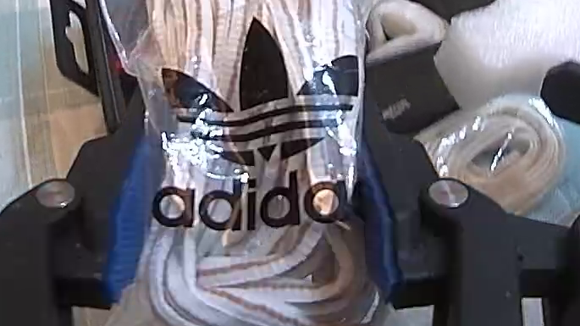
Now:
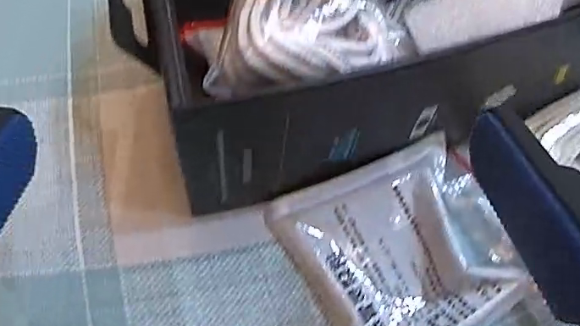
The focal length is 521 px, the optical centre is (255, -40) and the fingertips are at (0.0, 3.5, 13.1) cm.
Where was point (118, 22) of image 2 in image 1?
[62, 53]
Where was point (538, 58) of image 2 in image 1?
[425, 78]
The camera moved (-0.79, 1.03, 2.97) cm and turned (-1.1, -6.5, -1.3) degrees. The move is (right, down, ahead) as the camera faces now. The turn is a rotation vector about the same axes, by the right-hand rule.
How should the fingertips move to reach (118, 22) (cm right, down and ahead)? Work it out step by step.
Same point in image 1: (62, 53)
Lens distortion: too large to triangulate
Estimated depth ≈ 16.8 cm
Right of the camera ≈ -4.6 cm
Down from the camera ≈ 2.0 cm
From the fingertips = (right, down, depth) − fingertips = (-4.6, 2.0, 16.8) − (0.0, 3.5, 13.1) = (-4.6, -1.5, 3.7) cm
Is that point where the fingertips would close? no
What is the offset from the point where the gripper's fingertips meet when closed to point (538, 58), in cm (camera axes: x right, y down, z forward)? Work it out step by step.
Same point in image 1: (425, 78)
Lens distortion: too large to triangulate
Estimated depth ≈ 15.6 cm
Right of the camera ≈ 9.6 cm
Down from the camera ≈ 3.3 cm
From the fingertips = (right, down, depth) − fingertips = (9.6, 3.3, 15.6) − (0.0, 3.5, 13.1) = (9.6, -0.2, 2.5) cm
Is that point where the fingertips would close? no
